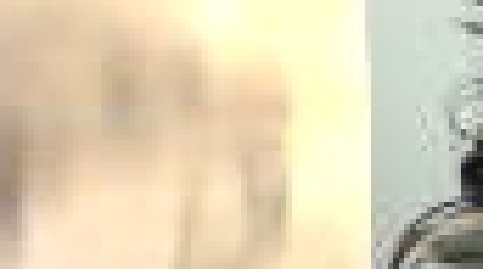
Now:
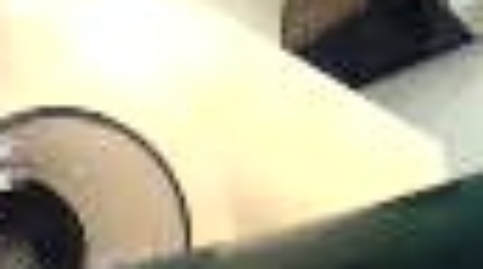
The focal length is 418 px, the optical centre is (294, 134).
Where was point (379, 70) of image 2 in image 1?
out of view
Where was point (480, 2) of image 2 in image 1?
out of view
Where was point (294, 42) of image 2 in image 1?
out of view
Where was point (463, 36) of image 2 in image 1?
out of view
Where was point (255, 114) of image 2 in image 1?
out of view
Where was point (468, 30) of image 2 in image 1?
out of view
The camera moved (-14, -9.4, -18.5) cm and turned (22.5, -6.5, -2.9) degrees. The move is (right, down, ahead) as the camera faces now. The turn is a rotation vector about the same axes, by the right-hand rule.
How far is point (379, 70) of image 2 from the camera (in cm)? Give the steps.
Match in image 1: out of view, so can't triangulate
Depth by eye ≈ 184.1 cm
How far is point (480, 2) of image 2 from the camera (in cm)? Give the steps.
Match in image 1: out of view, so can't triangulate
Depth by eye ≈ 136.4 cm
